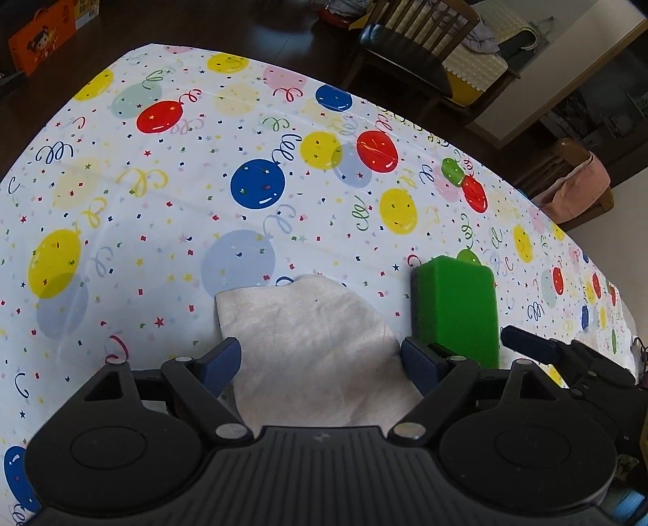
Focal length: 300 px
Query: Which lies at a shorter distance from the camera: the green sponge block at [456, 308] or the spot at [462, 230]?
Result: The green sponge block at [456, 308]
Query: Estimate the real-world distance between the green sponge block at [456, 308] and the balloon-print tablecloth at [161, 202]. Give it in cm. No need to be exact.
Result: About 21 cm
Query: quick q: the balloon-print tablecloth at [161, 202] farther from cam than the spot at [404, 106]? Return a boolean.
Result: False
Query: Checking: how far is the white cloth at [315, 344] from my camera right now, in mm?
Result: About 164 mm
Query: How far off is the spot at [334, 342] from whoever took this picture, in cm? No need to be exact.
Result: About 17 cm
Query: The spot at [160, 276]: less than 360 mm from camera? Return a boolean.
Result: True
